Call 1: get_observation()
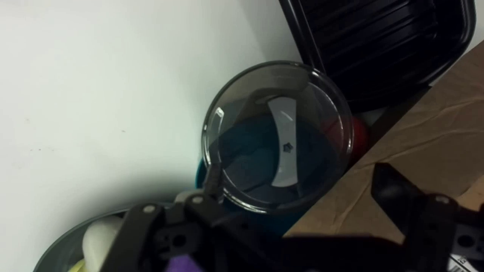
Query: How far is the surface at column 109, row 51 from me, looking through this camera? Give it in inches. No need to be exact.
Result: 9 inches
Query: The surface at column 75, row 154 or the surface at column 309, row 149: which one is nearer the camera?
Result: the surface at column 309, row 149
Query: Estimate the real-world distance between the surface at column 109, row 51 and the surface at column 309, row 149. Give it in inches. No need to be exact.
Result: 7 inches
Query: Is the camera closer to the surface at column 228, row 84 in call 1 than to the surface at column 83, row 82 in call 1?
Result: yes
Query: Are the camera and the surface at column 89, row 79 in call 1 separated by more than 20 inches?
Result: no
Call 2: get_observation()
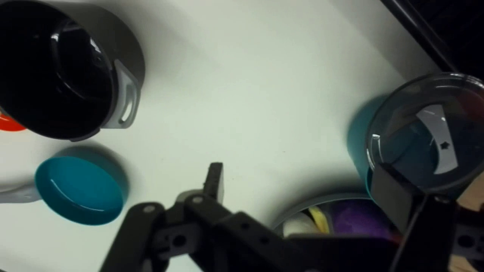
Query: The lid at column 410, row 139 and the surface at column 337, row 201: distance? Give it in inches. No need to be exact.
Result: 5 inches
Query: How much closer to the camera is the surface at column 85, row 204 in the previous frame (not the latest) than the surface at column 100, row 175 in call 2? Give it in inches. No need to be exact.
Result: 4 inches
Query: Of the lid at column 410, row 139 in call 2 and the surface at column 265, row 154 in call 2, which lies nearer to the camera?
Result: the lid at column 410, row 139 in call 2
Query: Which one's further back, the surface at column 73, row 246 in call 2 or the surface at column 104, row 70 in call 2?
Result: the surface at column 73, row 246 in call 2
